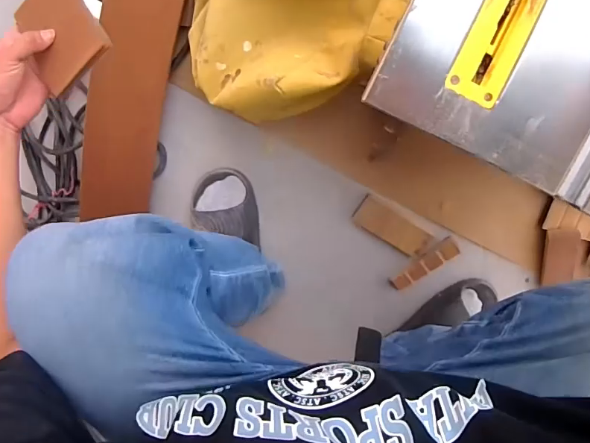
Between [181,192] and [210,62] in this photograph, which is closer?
[210,62]

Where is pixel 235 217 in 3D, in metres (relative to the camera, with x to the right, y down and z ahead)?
(-0.093, -0.005, 0.722)

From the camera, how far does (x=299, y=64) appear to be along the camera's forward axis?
0.506 meters

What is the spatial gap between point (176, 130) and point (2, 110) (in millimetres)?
358

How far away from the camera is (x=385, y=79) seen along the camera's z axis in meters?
0.373

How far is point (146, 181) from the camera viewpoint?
71.7cm

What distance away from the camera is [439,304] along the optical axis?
2.510 feet

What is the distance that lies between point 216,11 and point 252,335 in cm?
57.1

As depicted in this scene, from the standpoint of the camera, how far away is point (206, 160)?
0.742m

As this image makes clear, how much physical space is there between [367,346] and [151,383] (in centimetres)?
25.0

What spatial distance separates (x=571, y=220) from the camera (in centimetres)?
66.5

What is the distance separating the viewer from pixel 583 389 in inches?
14.91

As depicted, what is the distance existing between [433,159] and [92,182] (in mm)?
542

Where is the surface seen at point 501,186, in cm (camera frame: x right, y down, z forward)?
(32.0, -4.9, 67.0)

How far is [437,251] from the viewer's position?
72.9 cm

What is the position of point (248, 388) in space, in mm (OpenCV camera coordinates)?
(-37, 127, 333)

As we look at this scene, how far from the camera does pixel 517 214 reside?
26.97 inches

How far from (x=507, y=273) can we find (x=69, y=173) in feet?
2.620

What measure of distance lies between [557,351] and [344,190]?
0.411m
